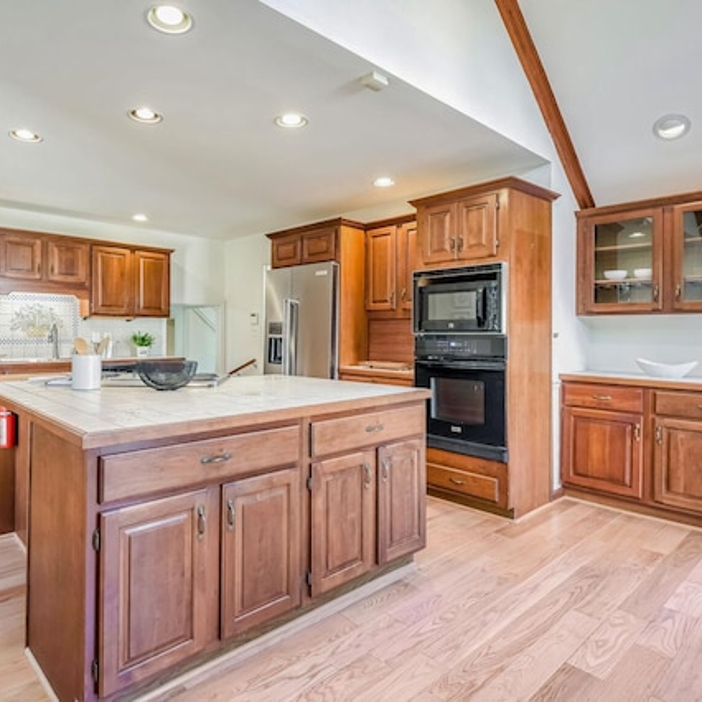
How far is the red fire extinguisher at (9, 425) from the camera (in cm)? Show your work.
Edges: (7, 408), (7, 449)
Physical span ≈ 18.9 cm
Apparent span = 449 − 408 = 41 px
Focal length ≈ 520 px
Depth = focal length × physical span / apparent span = 520 × 18.9 / 41 = 239.7 cm
